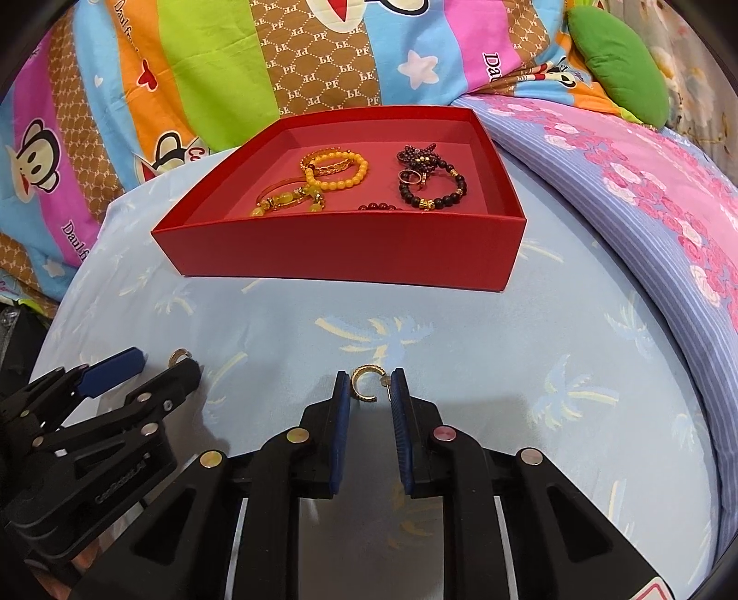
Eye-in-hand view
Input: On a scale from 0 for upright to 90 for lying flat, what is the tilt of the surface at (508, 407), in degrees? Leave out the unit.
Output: 90
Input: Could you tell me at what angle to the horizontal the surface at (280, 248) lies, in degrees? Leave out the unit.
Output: 88
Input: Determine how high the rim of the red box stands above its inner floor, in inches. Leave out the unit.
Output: 2
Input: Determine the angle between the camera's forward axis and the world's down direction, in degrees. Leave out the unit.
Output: 40
